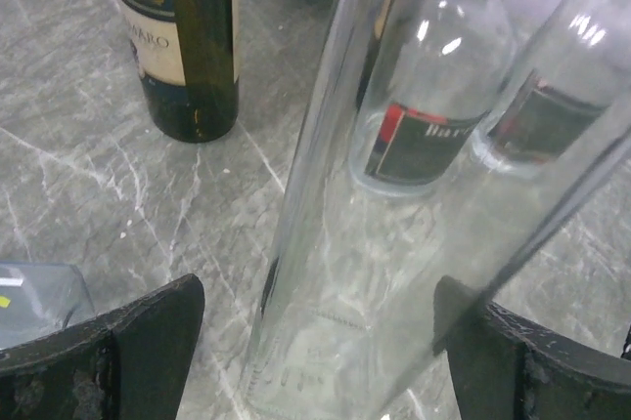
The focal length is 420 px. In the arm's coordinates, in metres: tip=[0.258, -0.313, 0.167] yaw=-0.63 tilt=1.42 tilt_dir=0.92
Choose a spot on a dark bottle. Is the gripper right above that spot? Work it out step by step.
Dark bottle: pixel (181, 29)
Where the gripper would land: (284, 378)
Offset right in the picture: about -0.087 m
Offset up in the picture: about 0.178 m
Picture right, in the arm's axes = (cos(yaw), sin(yaw)) = (cos(-0.63), sin(-0.63)) = (0.808, -0.589)
Picture up, in the arm's axes = (-sin(yaw), cos(yaw)) = (0.589, 0.808)
Move = offset right * picture right + offset up * picture up = -0.087 * (0.808, -0.589) + 0.178 * (0.589, 0.808) = (0.035, 0.195) m
New position = tip + move = (0.258, -0.313) + (0.035, 0.195) = (0.293, -0.118) m
Length of the move = sqrt(0.035^2 + 0.195^2) = 0.198 m
Lined up (within 0.02 m)? 0.198 >= 0.02, so no
